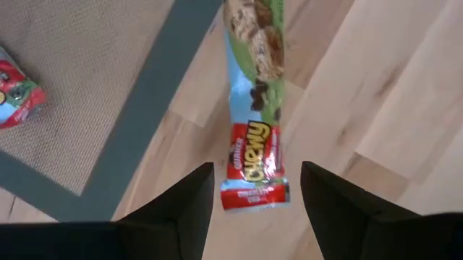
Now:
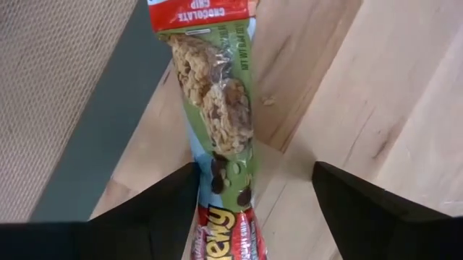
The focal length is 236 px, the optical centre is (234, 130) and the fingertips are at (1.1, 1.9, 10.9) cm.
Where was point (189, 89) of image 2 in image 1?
[240, 31]
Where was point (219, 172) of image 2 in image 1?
[260, 95]
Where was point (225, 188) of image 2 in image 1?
[264, 107]
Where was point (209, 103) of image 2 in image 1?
[256, 42]
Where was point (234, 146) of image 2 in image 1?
[273, 75]
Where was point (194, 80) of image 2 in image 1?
[245, 24]
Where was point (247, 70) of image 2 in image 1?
[282, 22]
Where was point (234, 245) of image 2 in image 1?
[266, 151]
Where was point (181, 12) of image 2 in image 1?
out of view
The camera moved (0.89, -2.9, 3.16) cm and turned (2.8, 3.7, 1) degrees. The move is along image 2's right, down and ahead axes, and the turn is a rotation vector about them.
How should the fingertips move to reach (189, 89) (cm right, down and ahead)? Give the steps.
Match in image 1: (240, 31)
Lens distortion: small
Without the rotation = (240, 31) rotated by (-2.8, -3.7, -1) degrees = (223, 44)
Disparity in y = 44 - 89 = -45 px
Pixels from centre = 44 - 130 = -86 px
Depth = (focal length · move down - pixels from centre · move ahead) / disparity = (236 · (-2.9) - (-86) · 3.16) / (-45) = (-684.4 - (-271.76)) / (-45) = -412.64 / (-45) = 9.2 cm
Right of the camera = (x - centre x) · depth / focal length = (189 - 234) · 9.2 / 236 = -1.8 cm
Down from the camera = (y - centre y) · depth / focal length = (89 - 130) · 9.2 / 236 = -1.6 cm
Offset = (right, down, depth) - fingertips = (-1.8, -1.6, 9.2) - (1.1, 1.9, 10.9) = (-2.9, -3.5, -1.7) cm
Between the fingers? no
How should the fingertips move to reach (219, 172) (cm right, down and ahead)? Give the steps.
Match in image 1: (260, 95)
Lens distortion: small
Without the rotation = (260, 95) rotated by (-2.8, -3.7, -1) degrees = (244, 107)
Disparity in y = 107 - 172 = -65 px
Pixels from centre = 107 - 130 = -23 px
Depth = (focal length · move down - pixels from centre · move ahead) / disparity = (236 · (-2.9) - (-23) · 3.16) / (-65) = (-684.4 - (-72.68)) / (-65) = -611.72 / (-65) = 9.4 cm
Right of the camera = (x - centre x) · depth / focal length = (219 - 234) · 9.4 / 236 = -0.6 cm
Down from the camera = (y - centre y) · depth / focal length = (172 - 130) · 9.4 / 236 = 1.7 cm
Offset = (right, down, depth) - fingertips = (-0.6, 1.7, 9.4) - (1.1, 1.9, 10.9) = (-1.7, -0.2, -1.5) cm
Between the fingers? yes
